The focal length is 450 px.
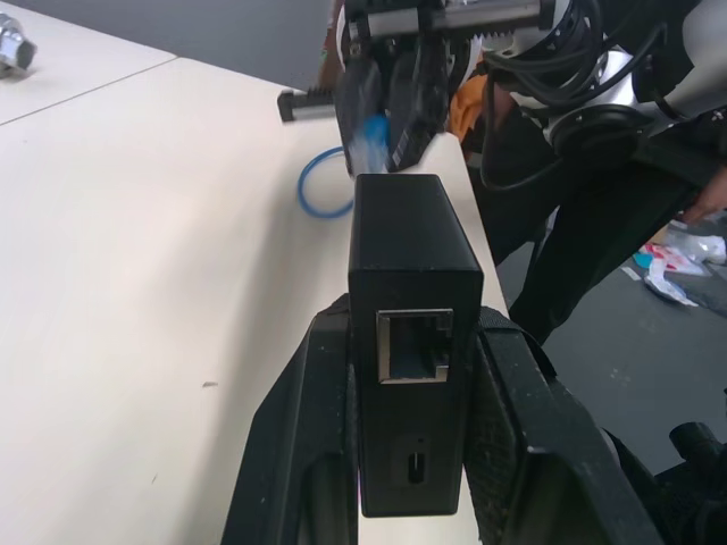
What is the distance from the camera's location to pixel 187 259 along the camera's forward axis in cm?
26.3

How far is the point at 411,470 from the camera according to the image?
82 mm

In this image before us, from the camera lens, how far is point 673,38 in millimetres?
290

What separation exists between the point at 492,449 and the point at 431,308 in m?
0.02

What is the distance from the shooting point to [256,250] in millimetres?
287

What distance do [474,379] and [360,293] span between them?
2.4cm

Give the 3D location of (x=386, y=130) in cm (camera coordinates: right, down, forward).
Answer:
(0.7, -4.6, 14.3)

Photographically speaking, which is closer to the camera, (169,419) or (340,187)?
(169,419)

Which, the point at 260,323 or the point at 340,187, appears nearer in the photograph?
the point at 260,323

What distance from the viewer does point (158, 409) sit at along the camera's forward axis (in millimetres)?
183

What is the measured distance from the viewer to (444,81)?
0.16m

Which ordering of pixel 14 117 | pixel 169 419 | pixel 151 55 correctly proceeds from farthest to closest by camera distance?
pixel 151 55
pixel 14 117
pixel 169 419

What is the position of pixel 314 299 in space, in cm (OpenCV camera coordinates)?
(-2.9, 1.4, 26.4)

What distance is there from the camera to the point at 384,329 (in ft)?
0.23

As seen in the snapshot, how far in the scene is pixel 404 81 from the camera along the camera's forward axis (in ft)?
0.51

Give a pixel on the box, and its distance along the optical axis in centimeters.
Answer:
(410,284), 6.8 centimeters

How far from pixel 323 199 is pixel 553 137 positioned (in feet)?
0.59

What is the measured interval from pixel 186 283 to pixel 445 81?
6.71 inches

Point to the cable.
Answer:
[301,189]
